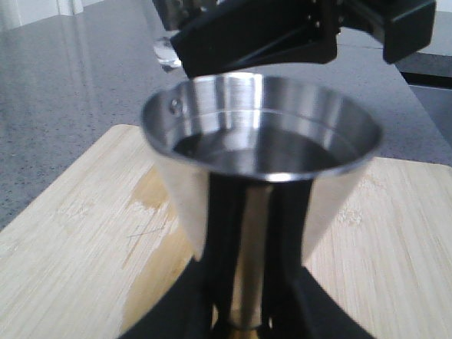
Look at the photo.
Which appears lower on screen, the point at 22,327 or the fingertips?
In the photo, the point at 22,327 appears lower than the fingertips.

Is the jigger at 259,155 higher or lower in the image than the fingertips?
In the image, the jigger at 259,155 appears higher than the fingertips.

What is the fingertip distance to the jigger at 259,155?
1.8 inches, roughly.

